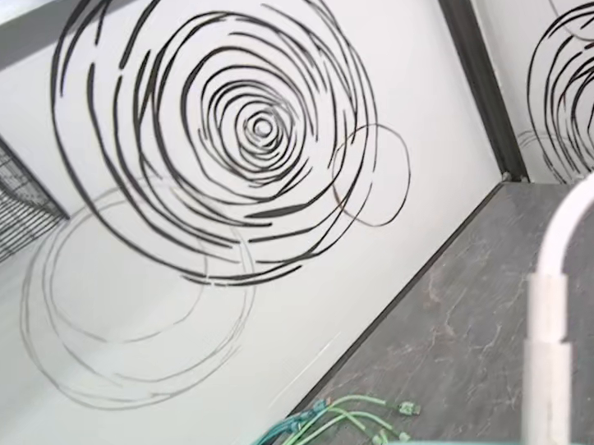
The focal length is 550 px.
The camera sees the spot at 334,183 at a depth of 27.1 in.
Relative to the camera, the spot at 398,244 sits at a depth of 28.7 in.
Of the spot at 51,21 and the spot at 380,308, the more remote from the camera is the spot at 380,308.
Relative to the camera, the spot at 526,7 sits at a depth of 26.2 in.
